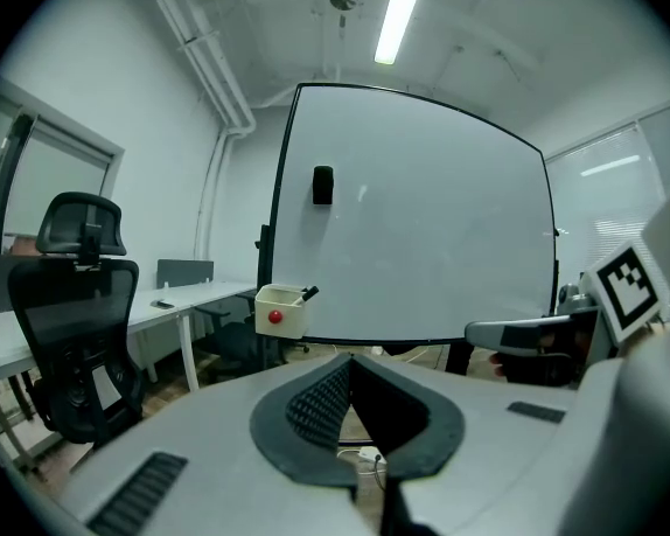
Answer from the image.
Operator: What's the z-distance of the dark whiteboard marker near (308, 294) from the camera in cm? Tell me briefly.
Robot: The camera is 38.6 centimetres from the dark whiteboard marker near (308, 294).
Operator: Distance of the box near (280, 311) from the lens in cm? Tell me briefly.
Robot: I'd say 38.7 centimetres.
Operator: the point at (197, 373) further from lens than the point at (311, 322)
(yes/no)
Robot: Yes.
Operator: distance from camera to the point at (469, 331) in cm? Tell me briefly.
Robot: Around 14.8 centimetres.
Operator: Not the pixel distance, the real one: how far is the dark whiteboard marker near (308, 294) from the box near (280, 311) in cm? Tell me briefly.
Robot: Around 7.5 centimetres.
Operator: Estimate the real-world distance between the point at (322, 117) and the point at (311, 322). Answer in cm. Tell me briefly.
Robot: Just about 65.5 centimetres.
Operator: How far away does the point at (481, 305) sit from the point where this was shot in cm? Tell me briefly.
Robot: It's roughly 47.7 centimetres from the lens.
Operator: Who is nearer to the camera, the point at (336, 334) or the point at (209, 237)? Tell me briefly.
Robot: The closer one is the point at (336, 334).
